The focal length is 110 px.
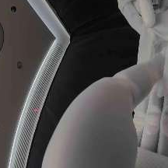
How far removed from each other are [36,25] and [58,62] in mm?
514

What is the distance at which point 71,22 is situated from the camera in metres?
1.517

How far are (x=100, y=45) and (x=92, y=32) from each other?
324mm

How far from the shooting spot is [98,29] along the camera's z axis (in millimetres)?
1239

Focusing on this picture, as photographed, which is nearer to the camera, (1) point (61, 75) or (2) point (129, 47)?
(2) point (129, 47)

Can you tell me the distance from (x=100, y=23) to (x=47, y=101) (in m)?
1.034

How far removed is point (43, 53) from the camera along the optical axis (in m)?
1.412

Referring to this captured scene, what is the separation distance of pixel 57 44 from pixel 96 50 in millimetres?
701

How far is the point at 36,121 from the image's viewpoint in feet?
4.475

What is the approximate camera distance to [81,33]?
4.891 feet

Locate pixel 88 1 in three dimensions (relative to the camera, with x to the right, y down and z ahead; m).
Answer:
(0.004, -0.809, 1.193)

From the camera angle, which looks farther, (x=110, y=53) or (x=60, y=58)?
(x=60, y=58)

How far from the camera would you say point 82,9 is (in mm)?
1300

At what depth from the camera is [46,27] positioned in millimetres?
1390

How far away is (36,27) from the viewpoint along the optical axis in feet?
4.249

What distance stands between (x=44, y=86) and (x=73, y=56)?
503 mm

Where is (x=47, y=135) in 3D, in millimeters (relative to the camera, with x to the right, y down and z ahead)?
(-432, 440, 1120)

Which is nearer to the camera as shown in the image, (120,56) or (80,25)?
(120,56)

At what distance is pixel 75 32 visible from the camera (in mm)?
1602

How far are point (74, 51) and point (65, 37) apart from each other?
35.0 cm

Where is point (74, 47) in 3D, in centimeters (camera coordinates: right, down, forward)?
(-13.3, -40.1, 144.8)
